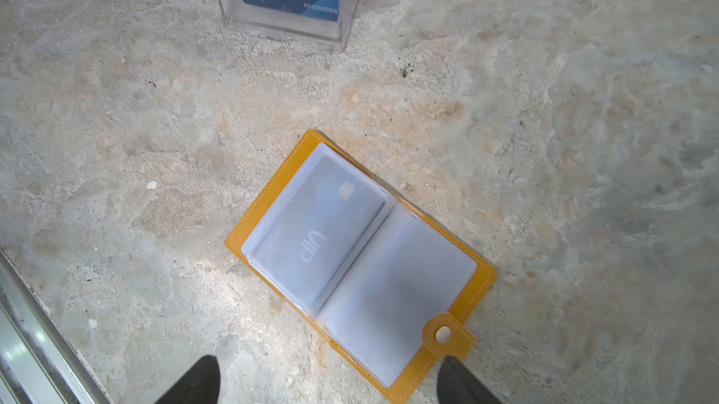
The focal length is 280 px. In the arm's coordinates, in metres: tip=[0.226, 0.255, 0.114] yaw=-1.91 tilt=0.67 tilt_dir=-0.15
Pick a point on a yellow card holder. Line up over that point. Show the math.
Yellow card holder: pixel (482, 285)
Going straight down, the gripper lands at: (340, 322)
Gap right in the image ≈ 0.092 m
Gap up in the image ≈ 0.022 m
Image right, in the arm's axes = (cos(yaw), sin(yaw)) = (cos(-1.91), sin(-1.91)) = (-0.333, -0.943)
Image up, in the arm's axes = (-sin(yaw), cos(yaw)) = (0.943, -0.333)
Move = gap right × image right + gap up × image up = 0.092 × (-0.333, -0.943) + 0.022 × (0.943, -0.333) = (-0.010, -0.094) m
New position = tip + move = (0.226, 0.255) + (-0.010, -0.094) = (0.216, 0.161) m
Length of the move = √((-0.010)² + (-0.094)²) = 0.095 m
Lined up before moving (within 0.02 m)? 0.095 ≥ 0.02, so no
